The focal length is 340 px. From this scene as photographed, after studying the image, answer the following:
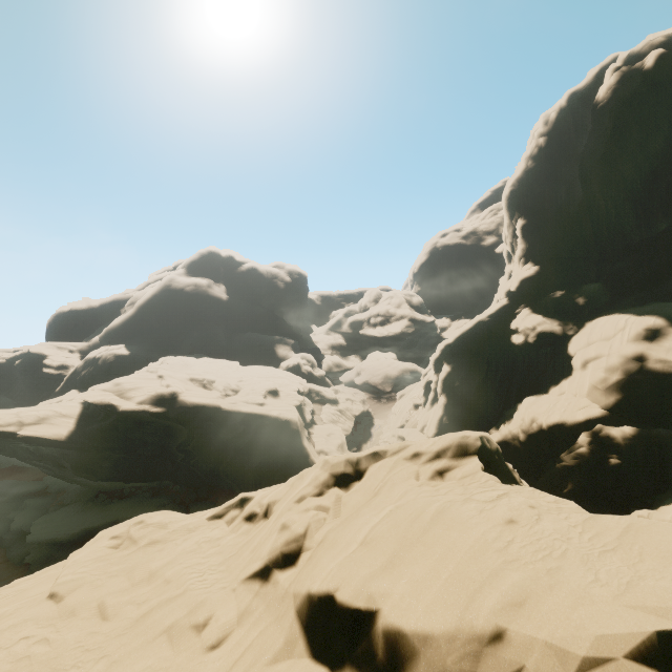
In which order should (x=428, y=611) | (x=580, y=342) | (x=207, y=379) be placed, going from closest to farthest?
(x=428, y=611) < (x=580, y=342) < (x=207, y=379)

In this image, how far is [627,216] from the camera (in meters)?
33.1

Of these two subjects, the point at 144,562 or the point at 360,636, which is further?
the point at 144,562

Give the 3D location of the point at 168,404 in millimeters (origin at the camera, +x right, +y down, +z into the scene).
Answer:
(-18427, 7567, 36969)

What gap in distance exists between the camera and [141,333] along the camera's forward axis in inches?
2726

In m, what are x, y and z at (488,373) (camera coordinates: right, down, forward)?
(16.16, 3.94, 35.53)

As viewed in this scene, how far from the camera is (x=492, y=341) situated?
121 feet

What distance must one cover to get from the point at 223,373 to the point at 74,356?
36566 mm

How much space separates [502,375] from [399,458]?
89.1 ft

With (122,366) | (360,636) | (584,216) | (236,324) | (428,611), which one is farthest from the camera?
(236,324)

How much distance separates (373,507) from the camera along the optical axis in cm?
1026

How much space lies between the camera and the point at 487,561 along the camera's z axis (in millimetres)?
6609

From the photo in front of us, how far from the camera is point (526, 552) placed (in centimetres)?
659

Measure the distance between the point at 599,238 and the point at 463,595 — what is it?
40590mm

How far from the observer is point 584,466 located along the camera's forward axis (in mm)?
23969

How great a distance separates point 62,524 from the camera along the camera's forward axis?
34.9 meters

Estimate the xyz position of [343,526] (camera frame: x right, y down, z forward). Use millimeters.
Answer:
(233, 5636, 9938)

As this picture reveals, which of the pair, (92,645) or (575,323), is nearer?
(92,645)

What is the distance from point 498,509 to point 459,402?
29.9 meters

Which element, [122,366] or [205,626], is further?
[122,366]

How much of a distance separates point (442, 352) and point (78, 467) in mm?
42474

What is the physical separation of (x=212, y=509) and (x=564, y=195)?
42.2 m

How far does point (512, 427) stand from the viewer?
1155 inches
